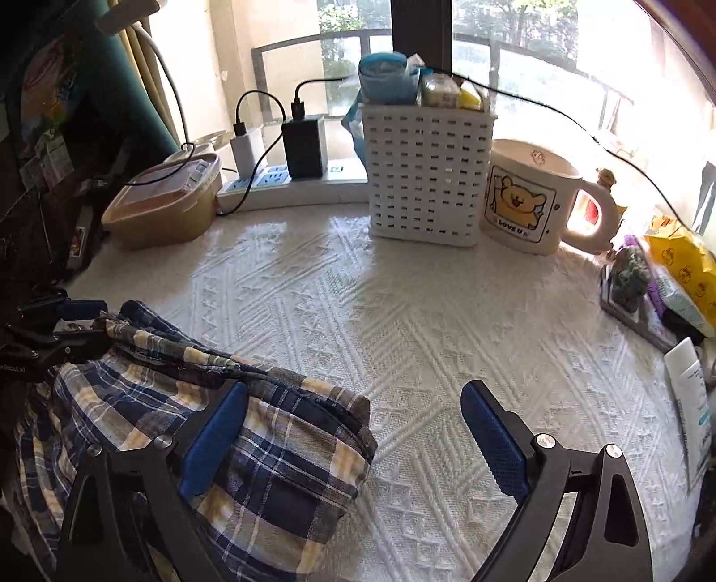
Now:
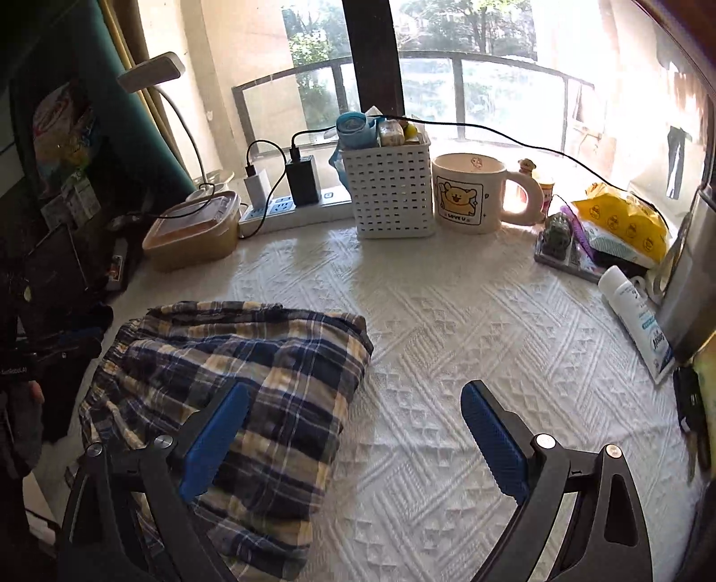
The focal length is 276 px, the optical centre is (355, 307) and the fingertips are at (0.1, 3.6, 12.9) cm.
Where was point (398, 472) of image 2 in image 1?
out of view
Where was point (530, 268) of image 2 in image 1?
[596, 318]
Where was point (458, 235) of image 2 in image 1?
[508, 252]
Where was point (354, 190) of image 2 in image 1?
[374, 166]
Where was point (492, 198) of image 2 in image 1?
[562, 210]
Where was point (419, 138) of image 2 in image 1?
[484, 104]
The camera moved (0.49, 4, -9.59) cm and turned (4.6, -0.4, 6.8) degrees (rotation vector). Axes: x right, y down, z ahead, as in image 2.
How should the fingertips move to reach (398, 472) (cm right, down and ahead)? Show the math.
In image 1: out of view, so can't triangulate
Depth by eye ≈ 14.8 cm
Right of the camera ≈ 2.7 cm
Down from the camera ≈ 10.3 cm
Offset = (right, down, depth) − fingertips = (2.7, 10.3, 14.8) − (0.1, 3.6, 12.9) = (2.6, 6.7, 1.9) cm
Would the fingertips close on that exact spot? no
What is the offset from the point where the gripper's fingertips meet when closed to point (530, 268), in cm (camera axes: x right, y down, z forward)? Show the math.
In image 1: (596, 318)
Lens distortion: too large to triangulate
Depth by eye ≈ 24.8 cm
Right of the camera ≈ 18.6 cm
Down from the camera ≈ -4.1 cm
Offset = (right, down, depth) − fingertips = (18.6, -4.1, 24.8) − (0.1, 3.6, 12.9) = (18.5, -7.7, 11.9) cm
Would the fingertips close on that exact spot? no
